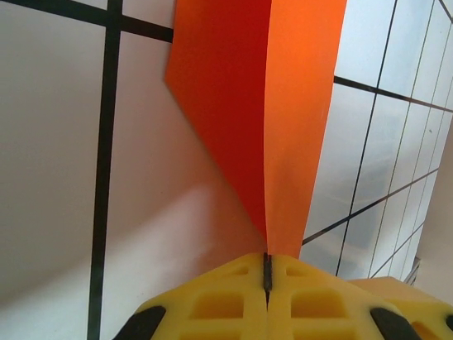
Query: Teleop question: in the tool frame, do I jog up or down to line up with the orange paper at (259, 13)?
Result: Up.
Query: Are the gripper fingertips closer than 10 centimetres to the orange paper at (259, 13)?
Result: Yep.
